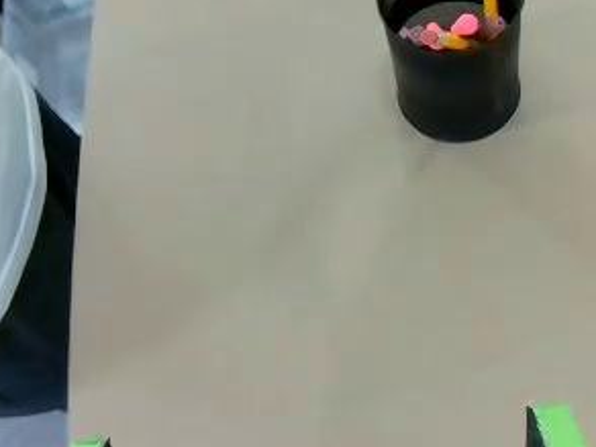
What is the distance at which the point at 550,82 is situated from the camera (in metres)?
0.468

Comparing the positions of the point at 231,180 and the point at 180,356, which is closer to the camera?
the point at 180,356

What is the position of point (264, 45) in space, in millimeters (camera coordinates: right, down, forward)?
(-25, -130, 534)

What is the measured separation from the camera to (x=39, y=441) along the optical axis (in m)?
1.472

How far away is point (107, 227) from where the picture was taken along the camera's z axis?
0.506 meters

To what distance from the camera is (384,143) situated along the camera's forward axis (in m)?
0.479

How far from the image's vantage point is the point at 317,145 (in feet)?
1.607

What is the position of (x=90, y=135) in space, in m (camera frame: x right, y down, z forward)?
(-0.156, -0.066, 0.542)

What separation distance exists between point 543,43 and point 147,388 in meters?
0.349

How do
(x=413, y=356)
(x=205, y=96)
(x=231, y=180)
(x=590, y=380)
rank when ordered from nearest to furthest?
1. (x=590, y=380)
2. (x=413, y=356)
3. (x=231, y=180)
4. (x=205, y=96)

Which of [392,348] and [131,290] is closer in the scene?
[392,348]

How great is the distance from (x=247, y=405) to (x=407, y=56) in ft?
0.732

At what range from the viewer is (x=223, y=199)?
19.38 inches

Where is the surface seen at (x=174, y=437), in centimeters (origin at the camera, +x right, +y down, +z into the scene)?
(-7.6, 13.1, 43.6)

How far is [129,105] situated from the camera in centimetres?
54.4

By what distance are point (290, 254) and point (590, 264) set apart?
185 mm

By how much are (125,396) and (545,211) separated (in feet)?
0.942

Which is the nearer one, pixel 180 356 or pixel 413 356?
pixel 413 356

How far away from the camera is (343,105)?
498mm

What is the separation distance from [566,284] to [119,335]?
283 mm

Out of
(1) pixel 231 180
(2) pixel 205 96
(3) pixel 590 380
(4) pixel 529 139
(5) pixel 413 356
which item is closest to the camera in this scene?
(3) pixel 590 380

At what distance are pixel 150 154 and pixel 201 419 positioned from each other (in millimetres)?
193

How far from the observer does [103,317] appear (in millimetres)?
479
